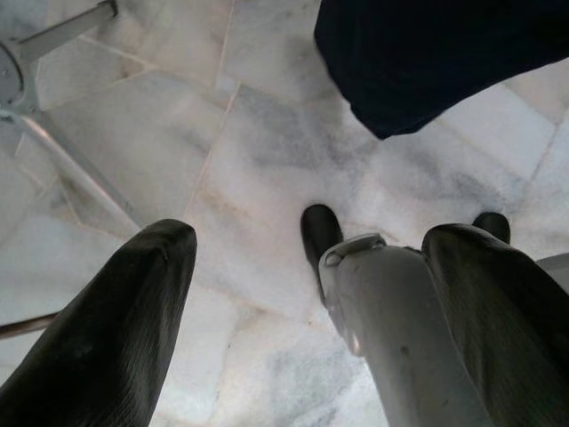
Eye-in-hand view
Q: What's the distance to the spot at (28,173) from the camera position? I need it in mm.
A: 629 millimetres from the camera.
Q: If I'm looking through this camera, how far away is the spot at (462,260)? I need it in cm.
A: About 8.2 centimetres from the camera.
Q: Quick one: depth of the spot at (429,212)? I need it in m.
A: It's roughly 0.640 metres from the lens.
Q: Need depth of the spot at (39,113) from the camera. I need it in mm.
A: The camera is 372 millimetres from the spot at (39,113).
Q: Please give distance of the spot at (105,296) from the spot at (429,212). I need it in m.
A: Approximately 0.645 metres.
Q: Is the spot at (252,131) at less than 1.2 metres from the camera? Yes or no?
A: yes
